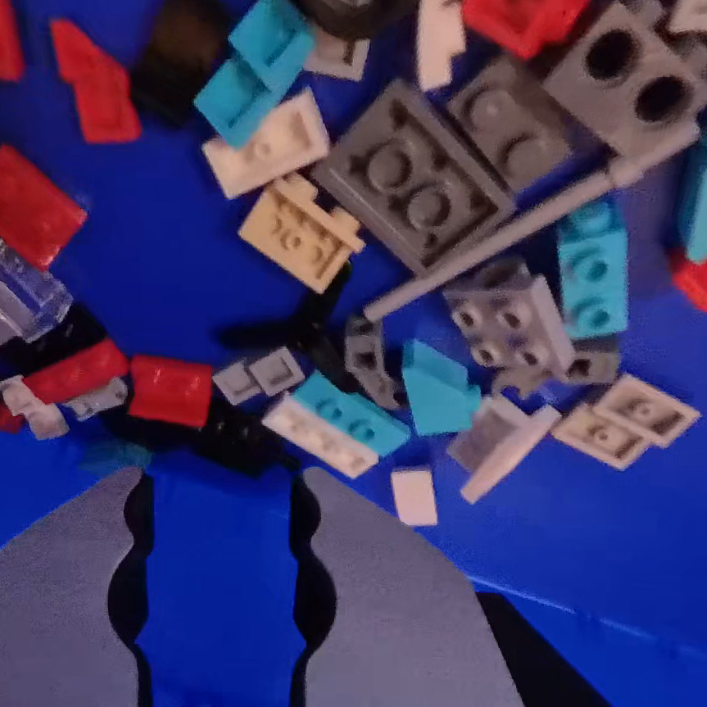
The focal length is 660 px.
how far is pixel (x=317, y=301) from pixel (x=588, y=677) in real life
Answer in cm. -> 11.9 centimetres
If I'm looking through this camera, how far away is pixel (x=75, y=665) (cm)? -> 6.9 centimetres
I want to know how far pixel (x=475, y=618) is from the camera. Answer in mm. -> 89 millimetres
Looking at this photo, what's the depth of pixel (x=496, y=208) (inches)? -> 4.1 inches
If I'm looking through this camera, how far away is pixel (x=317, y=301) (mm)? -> 117 millimetres
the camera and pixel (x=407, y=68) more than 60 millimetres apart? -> yep
